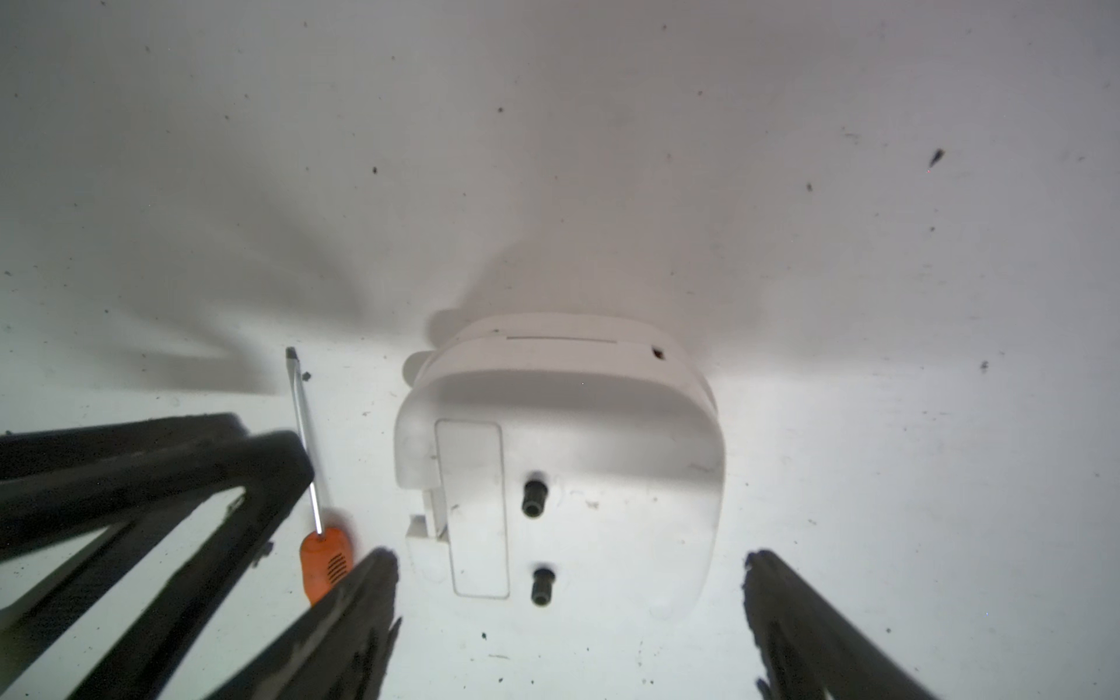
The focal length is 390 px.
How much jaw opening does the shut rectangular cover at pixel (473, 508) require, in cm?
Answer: 1.7 cm
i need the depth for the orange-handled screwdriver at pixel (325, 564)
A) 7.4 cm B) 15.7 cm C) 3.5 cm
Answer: B
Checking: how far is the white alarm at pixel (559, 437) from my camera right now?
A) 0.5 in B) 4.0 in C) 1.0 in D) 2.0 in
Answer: B
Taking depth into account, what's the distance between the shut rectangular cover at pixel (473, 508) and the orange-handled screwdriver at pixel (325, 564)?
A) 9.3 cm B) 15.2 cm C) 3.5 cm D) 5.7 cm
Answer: A
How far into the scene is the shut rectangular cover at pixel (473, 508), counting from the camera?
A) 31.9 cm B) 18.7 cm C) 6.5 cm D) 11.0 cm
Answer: D
